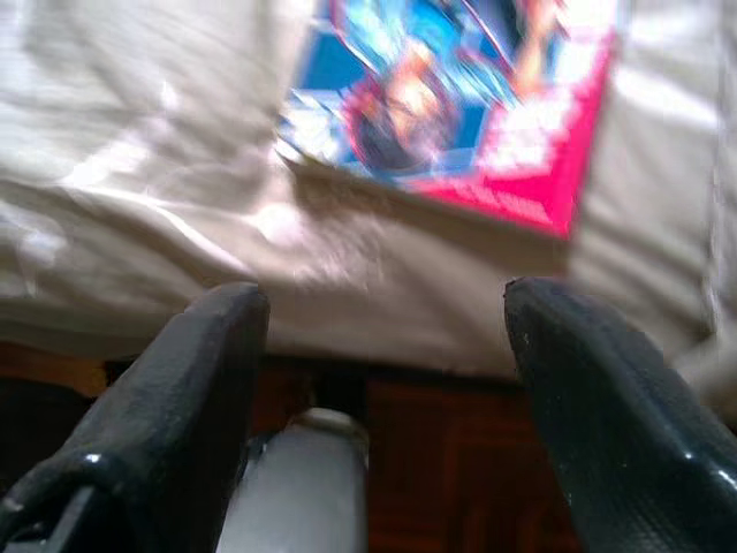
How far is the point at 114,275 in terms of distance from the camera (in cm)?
25.0

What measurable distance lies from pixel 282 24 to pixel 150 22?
0.07 meters

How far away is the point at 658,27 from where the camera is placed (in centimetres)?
21.7

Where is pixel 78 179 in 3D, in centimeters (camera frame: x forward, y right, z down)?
(23.0, -14.4, -4.8)

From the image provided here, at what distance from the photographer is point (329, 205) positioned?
227 millimetres

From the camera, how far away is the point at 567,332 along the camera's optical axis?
7.4cm

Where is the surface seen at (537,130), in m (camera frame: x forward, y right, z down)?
(0.216, 0.082, -0.068)

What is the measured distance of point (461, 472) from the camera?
0.85 metres

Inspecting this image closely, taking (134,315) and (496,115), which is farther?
(134,315)

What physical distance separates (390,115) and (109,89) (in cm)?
14.2

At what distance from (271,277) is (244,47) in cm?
11.6

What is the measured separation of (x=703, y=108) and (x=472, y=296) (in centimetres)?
13.8

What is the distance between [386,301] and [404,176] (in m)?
0.07

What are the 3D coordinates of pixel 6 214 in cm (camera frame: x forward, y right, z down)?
(23.7, -18.6, -3.1)

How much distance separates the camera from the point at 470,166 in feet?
0.71

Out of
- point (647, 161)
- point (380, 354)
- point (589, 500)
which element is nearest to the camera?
point (589, 500)

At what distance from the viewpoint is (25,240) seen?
0.795 ft

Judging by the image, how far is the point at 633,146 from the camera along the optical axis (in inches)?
8.37

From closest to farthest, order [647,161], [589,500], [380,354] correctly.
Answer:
1. [589,500]
2. [647,161]
3. [380,354]

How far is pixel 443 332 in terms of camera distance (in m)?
0.25

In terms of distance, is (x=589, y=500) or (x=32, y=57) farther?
(x=32, y=57)

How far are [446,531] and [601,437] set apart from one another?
92.6 centimetres
